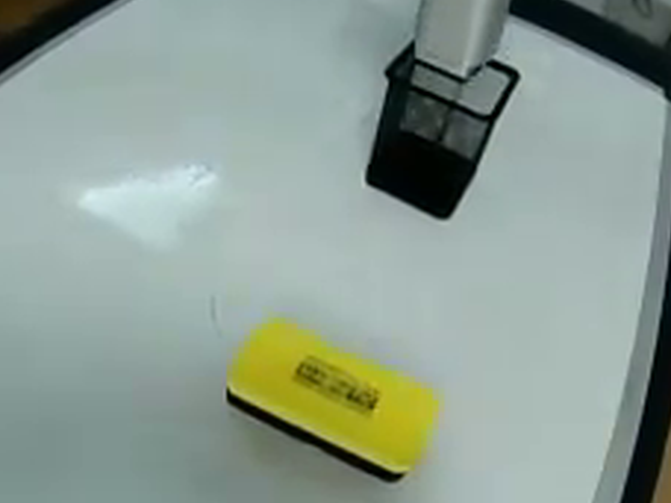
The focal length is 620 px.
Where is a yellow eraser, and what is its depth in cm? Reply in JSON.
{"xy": [295, 383], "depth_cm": 32.3}
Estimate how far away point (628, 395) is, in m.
0.362
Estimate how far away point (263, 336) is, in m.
0.338
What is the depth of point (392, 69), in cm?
38.4
